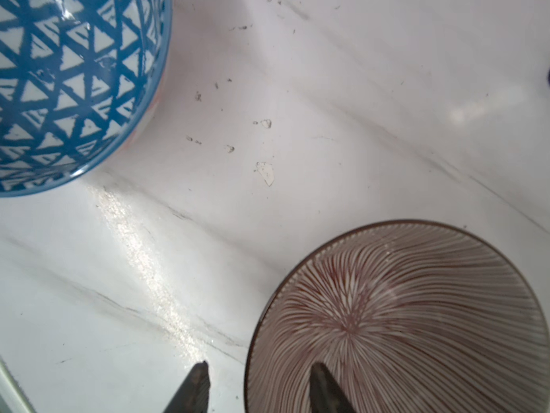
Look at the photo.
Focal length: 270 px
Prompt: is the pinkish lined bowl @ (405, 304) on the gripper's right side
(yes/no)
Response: yes

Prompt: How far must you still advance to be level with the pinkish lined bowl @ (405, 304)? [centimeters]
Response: 4.7 cm forward.

